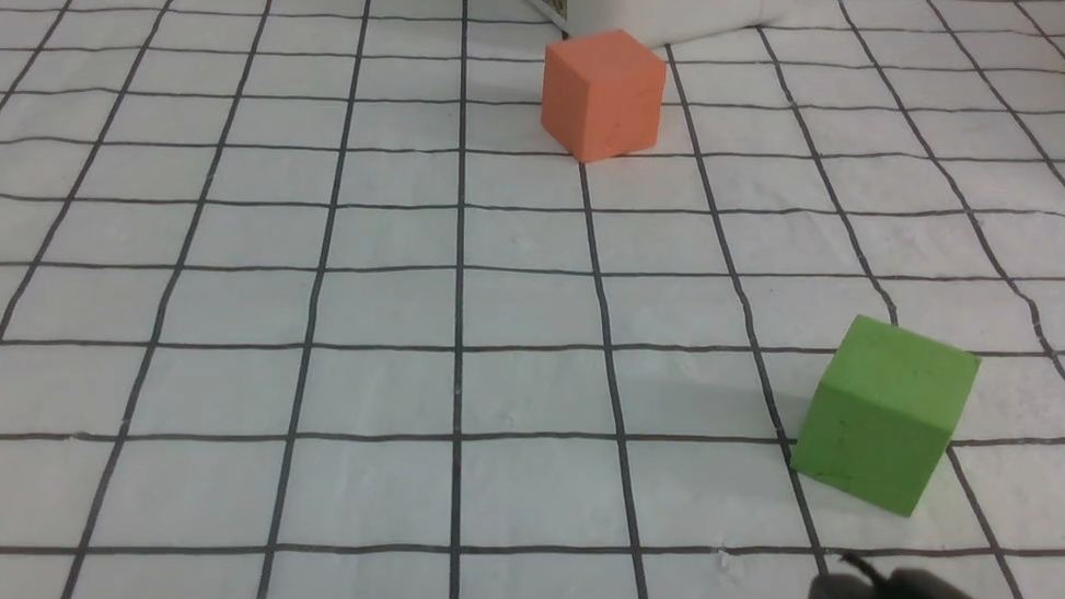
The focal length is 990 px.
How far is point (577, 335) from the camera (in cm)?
33.1
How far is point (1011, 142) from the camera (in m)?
0.427
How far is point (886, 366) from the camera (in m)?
0.270
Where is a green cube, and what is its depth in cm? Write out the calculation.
Location: (886, 413)
Edges: (850, 493), (916, 334)
Apparent size = √((916 - 850)² + (493 - 334)²) = 172 px
True size ≈ 4.8 cm
Depth = focal length × true size / apparent size = 990 × 4.8 / 172 = 27.6 cm
